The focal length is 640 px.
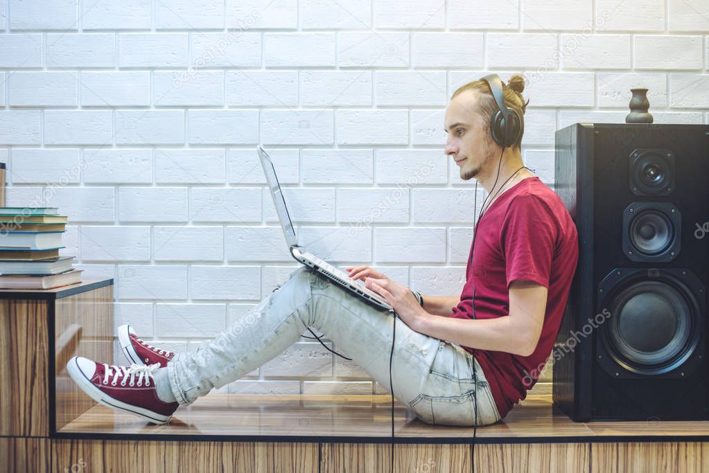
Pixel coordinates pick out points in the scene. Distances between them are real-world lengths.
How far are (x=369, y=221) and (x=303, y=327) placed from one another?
0.52 m

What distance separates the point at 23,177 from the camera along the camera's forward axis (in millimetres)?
2061

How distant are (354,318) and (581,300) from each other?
23.2 inches

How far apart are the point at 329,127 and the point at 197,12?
55 centimetres

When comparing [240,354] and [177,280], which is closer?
[240,354]

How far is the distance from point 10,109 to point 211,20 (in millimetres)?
705

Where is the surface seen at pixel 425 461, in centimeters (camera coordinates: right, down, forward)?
(17, 55, 156)

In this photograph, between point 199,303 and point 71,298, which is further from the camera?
point 199,303

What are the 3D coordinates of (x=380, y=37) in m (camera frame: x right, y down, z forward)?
(0.08, -0.63, 2.03)

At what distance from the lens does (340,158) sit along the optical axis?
2.04m

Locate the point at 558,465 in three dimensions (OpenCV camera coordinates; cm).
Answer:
(50, 56, 158)

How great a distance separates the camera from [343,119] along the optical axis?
80.0 inches

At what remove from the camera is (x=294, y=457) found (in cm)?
158

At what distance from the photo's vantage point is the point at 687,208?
5.51ft

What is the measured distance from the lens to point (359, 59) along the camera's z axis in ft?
6.66

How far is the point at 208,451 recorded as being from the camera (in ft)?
5.21

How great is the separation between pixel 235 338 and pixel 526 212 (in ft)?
2.55

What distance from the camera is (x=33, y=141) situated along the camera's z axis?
2.06 m

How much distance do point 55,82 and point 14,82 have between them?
0.13 meters

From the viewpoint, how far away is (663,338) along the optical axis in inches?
66.4
